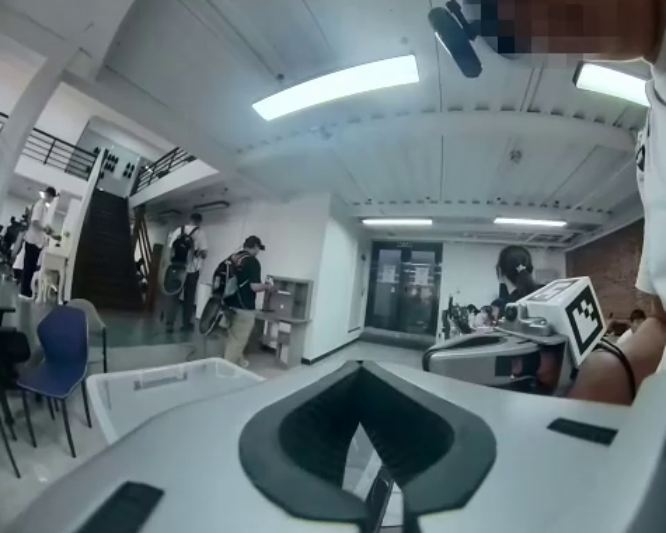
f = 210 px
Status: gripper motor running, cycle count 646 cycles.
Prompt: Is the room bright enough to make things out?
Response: Yes, the room is lit well enough to make out the people and furniture, though the picture looks a bit soft.

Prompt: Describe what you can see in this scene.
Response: This is a wide view of an indoor room with white walls, long ceiling lights and a dark staircase leading to an upper level. Several people are standing around, some wearing backpacks, and there are chairs on the left and a dark glass door at the back. Dark gripper jaws fill the bottom of the view, and another device with a black and white marker is on the right.

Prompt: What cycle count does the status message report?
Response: The status message reports 646 cycles.

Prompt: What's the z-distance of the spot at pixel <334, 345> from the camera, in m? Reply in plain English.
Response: The camera is separated from the spot at pixel <334, 345> by 3.91 meters.

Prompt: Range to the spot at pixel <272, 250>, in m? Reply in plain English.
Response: From where the picture was taken, the spot at pixel <272, 250> is about 3.70 meters away.

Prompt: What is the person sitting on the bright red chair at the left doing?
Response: The chair at the left is blue rather than red, and nobody is sitting on it.

